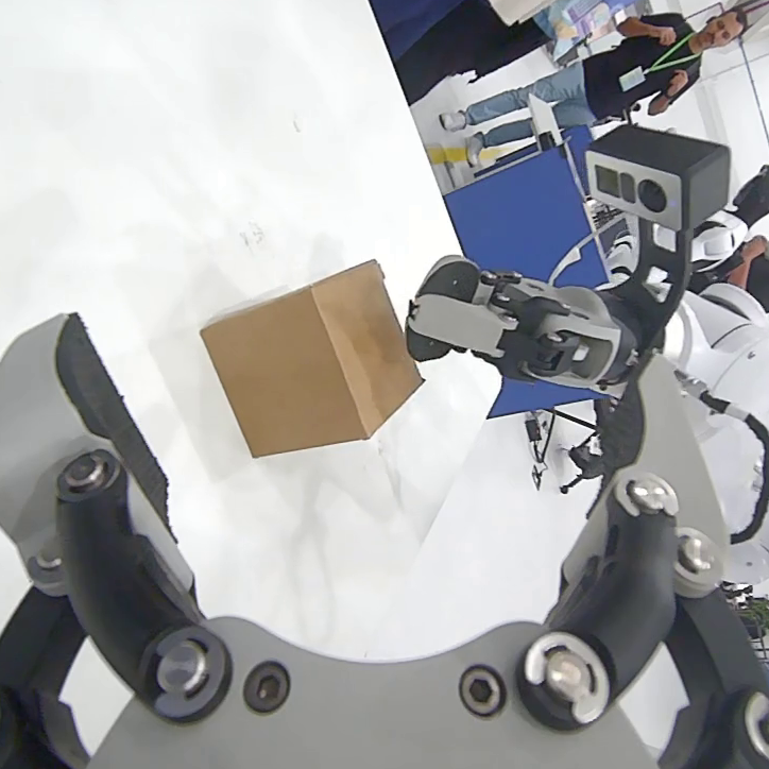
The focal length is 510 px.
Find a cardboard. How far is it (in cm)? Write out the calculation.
Location: (314, 366)
Endpoints: (288, 295), (345, 441)
Apparent span = sqrt((345 - 288)^2 + (441 - 295)^2) = 157 px
Physical span: about 8.1 cm
Depth = focal length * physical span / apparent span = 510 * 8.1 / 157 = 26.3 cm
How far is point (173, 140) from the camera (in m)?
0.304
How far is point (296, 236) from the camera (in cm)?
38.7
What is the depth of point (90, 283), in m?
0.236
